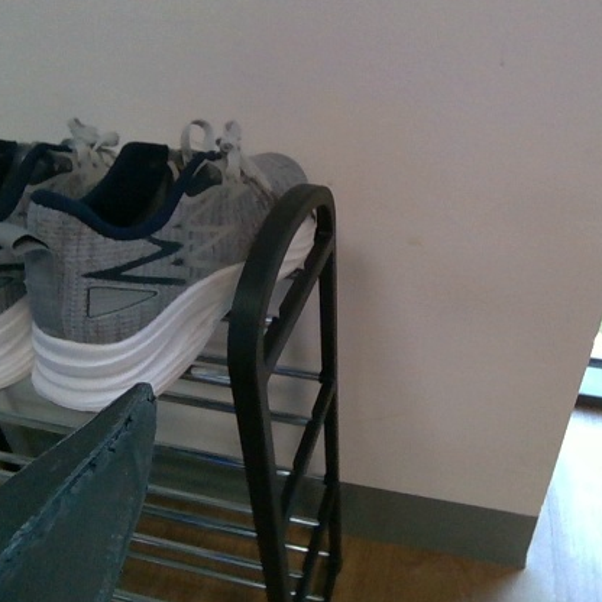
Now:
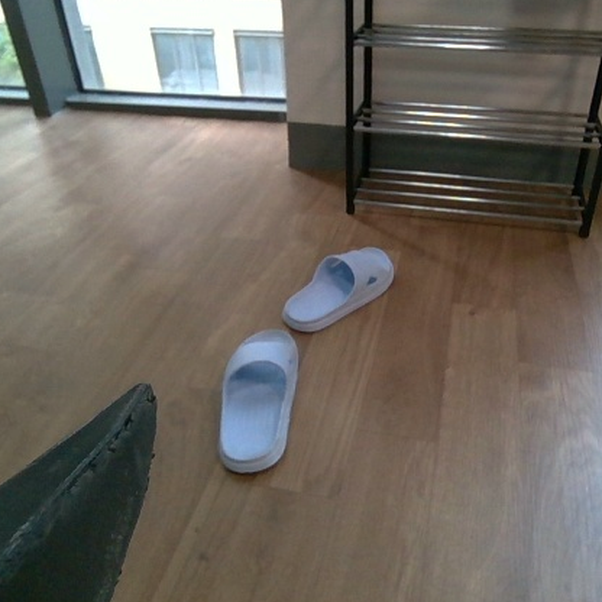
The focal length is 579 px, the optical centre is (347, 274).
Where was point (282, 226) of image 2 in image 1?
hidden
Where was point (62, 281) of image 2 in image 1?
hidden
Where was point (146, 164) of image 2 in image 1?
hidden
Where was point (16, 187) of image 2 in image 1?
hidden
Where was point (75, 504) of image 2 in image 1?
on the gripper
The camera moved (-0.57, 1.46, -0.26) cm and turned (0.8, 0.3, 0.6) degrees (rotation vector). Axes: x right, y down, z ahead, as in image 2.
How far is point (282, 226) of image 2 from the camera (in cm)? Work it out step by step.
In image 1: hidden, so can't triangulate
Depth by eye ≈ 125.4 cm
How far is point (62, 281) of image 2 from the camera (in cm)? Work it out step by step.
In image 1: hidden, so can't triangulate
Depth by eye ≈ 109.3 cm
